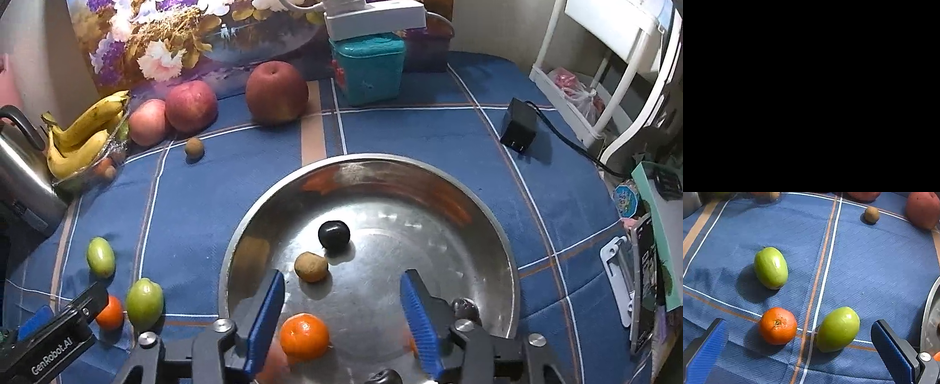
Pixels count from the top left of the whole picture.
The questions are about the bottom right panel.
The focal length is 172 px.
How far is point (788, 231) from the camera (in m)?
0.249
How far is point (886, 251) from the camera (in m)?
0.229
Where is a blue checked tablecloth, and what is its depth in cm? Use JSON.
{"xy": [879, 268], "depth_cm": 21.7}
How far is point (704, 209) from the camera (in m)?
0.281
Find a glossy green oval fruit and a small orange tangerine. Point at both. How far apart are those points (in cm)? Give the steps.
Glossy green oval fruit: pixel (837, 329), depth ≈ 15.4 cm
Small orange tangerine: pixel (778, 325), depth ≈ 15.8 cm
Offset in the image plane ≈ 5.7 cm
Depth offset = 15.8 − 15.4 = 0.4 cm
Total distance = √(offset in the image plane² + depth offset²) = √(5.7² + 0.4²) = 5.7 cm
